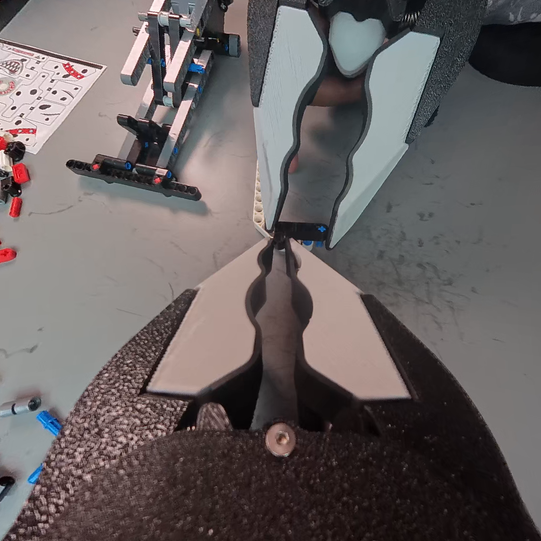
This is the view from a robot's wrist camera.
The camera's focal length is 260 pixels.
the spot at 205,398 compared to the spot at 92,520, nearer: The spot at 92,520.
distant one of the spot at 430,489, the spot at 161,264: The spot at 161,264.
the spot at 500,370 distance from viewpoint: 14.0 centimeters.
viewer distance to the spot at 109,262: 18.1 centimeters.
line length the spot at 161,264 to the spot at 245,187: 8.0 centimeters.
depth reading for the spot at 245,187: 19.4 centimeters.
